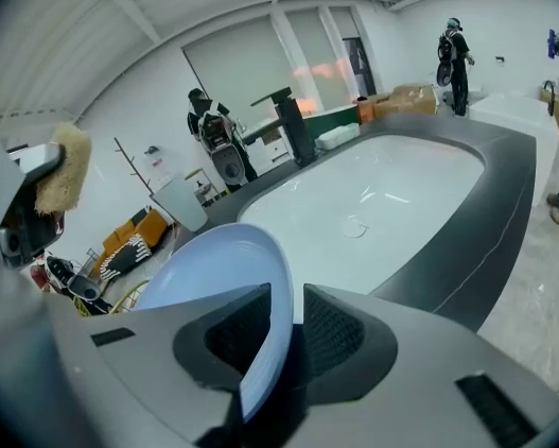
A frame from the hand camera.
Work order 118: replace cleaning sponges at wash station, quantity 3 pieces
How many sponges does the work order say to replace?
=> 3 pieces
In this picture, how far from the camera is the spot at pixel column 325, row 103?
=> About 2.43m
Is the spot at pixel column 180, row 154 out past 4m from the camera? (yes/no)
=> No
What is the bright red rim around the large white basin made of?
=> The rim around the basin is not red but dark grey, and its exact material isn't certain from the photo.
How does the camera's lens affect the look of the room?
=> The wide-angle lens makes the room look curved and tilted.
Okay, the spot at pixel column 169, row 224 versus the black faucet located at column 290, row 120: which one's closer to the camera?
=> The black faucet located at column 290, row 120
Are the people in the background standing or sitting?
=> They are standing upright.
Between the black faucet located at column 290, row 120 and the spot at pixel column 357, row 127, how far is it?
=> About 0.20m
